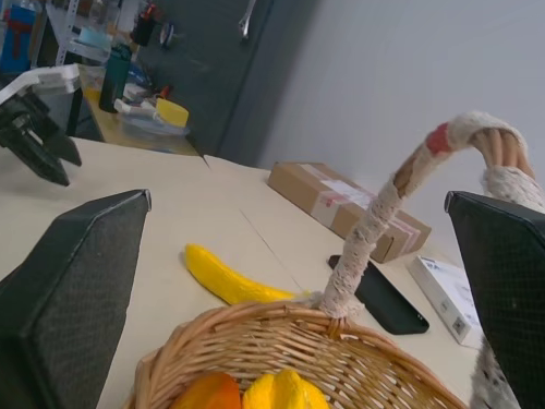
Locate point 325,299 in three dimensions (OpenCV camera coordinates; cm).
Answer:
(3.5, 6.2, 28.8)

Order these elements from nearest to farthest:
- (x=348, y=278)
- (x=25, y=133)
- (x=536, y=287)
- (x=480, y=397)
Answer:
1. (x=536, y=287)
2. (x=480, y=397)
3. (x=348, y=278)
4. (x=25, y=133)

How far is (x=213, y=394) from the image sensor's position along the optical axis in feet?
0.807

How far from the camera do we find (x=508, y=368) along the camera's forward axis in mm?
78

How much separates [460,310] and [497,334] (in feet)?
1.773

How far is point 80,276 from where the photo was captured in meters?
0.066

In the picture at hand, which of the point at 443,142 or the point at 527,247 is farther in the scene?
the point at 443,142

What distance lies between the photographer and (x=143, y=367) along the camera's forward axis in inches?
8.08

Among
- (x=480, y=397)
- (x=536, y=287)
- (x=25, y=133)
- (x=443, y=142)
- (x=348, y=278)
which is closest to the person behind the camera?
(x=536, y=287)

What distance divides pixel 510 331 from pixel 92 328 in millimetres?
72

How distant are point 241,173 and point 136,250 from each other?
0.714m

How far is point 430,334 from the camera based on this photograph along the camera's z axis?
546 mm

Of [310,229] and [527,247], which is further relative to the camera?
[310,229]

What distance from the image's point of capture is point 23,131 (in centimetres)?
41.7

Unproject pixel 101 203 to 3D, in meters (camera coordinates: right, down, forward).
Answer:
(-0.033, 0.000, 0.082)

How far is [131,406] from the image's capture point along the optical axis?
18.8 centimetres

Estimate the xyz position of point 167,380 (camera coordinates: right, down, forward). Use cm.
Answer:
(-5.5, 9.3, 23.1)

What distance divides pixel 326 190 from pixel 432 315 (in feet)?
0.876

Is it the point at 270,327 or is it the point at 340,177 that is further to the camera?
the point at 340,177

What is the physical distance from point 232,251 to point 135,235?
439mm

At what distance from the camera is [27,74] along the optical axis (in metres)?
0.433

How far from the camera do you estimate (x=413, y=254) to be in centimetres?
76.9

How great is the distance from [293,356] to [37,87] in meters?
0.375
